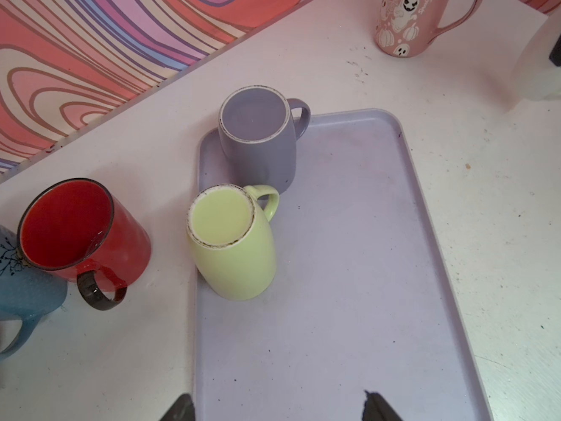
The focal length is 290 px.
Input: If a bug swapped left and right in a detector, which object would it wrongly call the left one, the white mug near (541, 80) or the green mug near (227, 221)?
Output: The white mug
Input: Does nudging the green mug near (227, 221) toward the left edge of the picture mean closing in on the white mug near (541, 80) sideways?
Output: No
